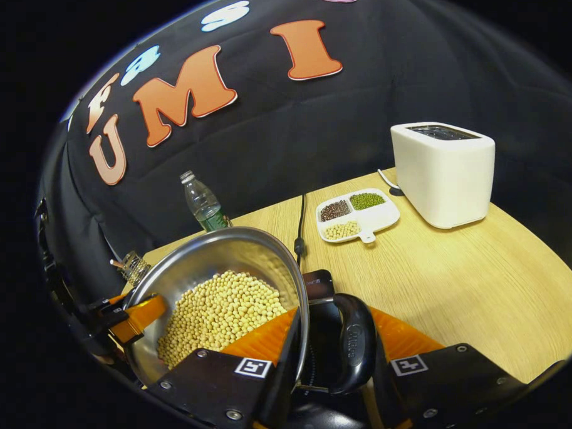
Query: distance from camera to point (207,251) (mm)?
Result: 248mm
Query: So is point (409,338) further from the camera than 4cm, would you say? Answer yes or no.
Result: yes
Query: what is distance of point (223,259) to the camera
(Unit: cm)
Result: 24.4cm
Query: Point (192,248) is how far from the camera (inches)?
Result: 9.9in
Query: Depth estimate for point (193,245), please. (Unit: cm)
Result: 25.1cm
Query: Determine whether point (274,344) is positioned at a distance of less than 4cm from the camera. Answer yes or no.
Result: no
